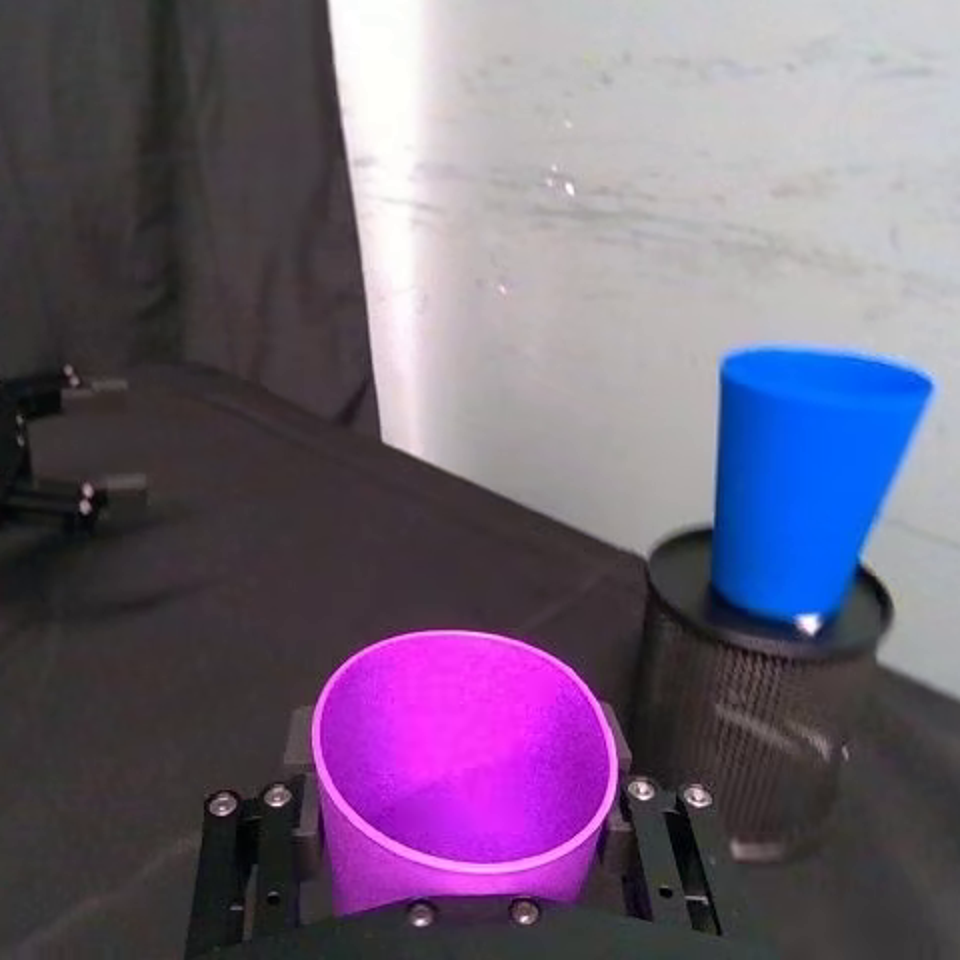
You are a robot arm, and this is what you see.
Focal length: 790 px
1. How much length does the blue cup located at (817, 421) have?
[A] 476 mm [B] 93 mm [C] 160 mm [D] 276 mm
[B]
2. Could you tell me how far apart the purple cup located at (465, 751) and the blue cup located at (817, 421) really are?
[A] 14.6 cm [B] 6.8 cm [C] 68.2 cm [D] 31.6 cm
[A]
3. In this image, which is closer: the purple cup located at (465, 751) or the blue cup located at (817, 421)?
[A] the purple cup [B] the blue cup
[A]
